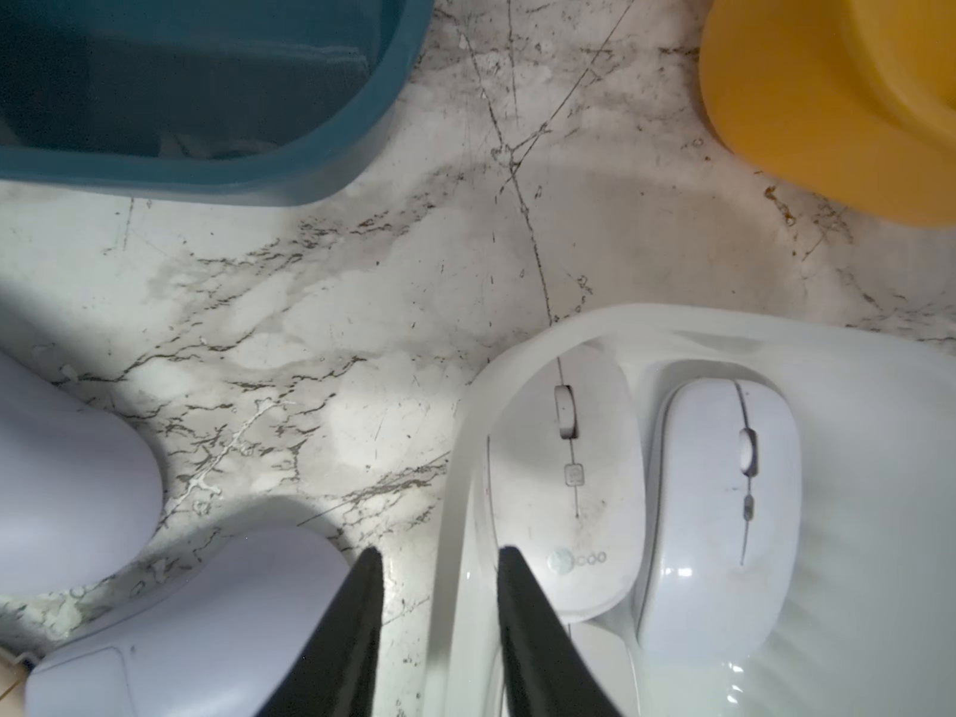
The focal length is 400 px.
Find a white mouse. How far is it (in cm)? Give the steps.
Position in the image: (563, 449)
Edges: (489, 495), (643, 474)
Span in the image = sqrt((643 - 489)^2 + (495 - 474)^2) = 155 px
True span ≈ 5.3 cm
Depth = focal length * true span / span in the image = 400 * 5.3 / 155 = 13.7 cm
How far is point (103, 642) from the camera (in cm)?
12.4
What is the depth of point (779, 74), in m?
0.123
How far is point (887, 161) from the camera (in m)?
0.123
